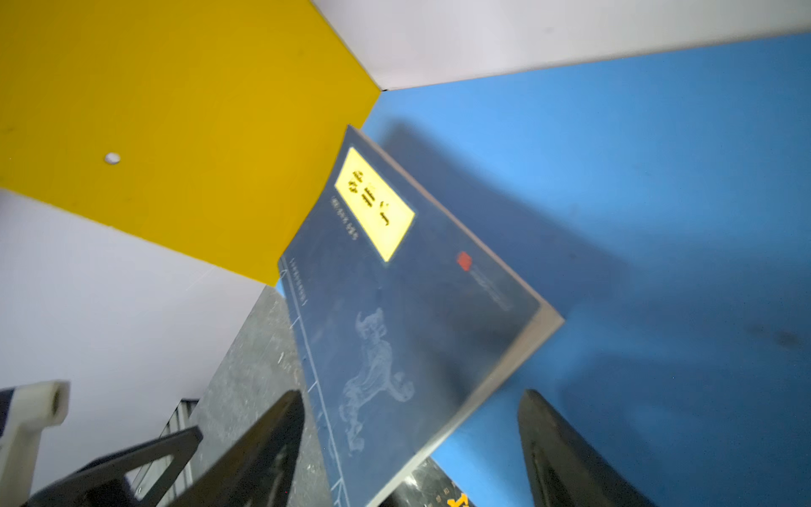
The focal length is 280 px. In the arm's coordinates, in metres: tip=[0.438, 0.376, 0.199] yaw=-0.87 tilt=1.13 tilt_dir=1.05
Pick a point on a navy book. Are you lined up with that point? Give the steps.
Navy book: pixel (418, 321)
Where the gripper would land if lowered vertically: (443, 410)
Gap right in the image ≈ -0.009 m
Gap up in the image ≈ 0.035 m
Image right, in the arm's axes = (cos(yaw), sin(yaw)) = (cos(-0.87), sin(-0.87)) = (0.645, -0.764)
Image up, in the arm's axes = (-sin(yaw), cos(yaw)) = (0.764, 0.645)
Move = gap right · image right + gap up · image up = -0.009 · (0.645, -0.764) + 0.035 · (0.764, 0.645) = (0.021, 0.029) m
New position = tip + move = (0.438, 0.376) + (0.021, 0.029) = (0.459, 0.405) m
Distance to move = √(0.021² + 0.029²) = 0.036 m
Lined up (within 0.02 m)? 0.036 ≥ 0.02, so no
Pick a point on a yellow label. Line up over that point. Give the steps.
Yellow label: pixel (384, 215)
Where the gripper would land if lowered vertically: (443, 410)
Gap right in the image ≈ -0.029 m
Gap up in the image ≈ 0.099 m
Image right, in the arm's axes = (cos(yaw), sin(yaw)) = (cos(-0.87), sin(-0.87)) = (0.645, -0.764)
Image up, in the arm's axes = (-sin(yaw), cos(yaw)) = (0.764, 0.645)
Move = gap right · image right + gap up · image up = -0.029 · (0.645, -0.764) + 0.099 · (0.764, 0.645) = (0.057, 0.086) m
New position = tip + move = (0.438, 0.376) + (0.057, 0.086) = (0.495, 0.462) m
Distance to move = √(0.057² + 0.086²) = 0.103 m
Already lined up (within 0.02 m)? 0.103 ≥ 0.02, so no
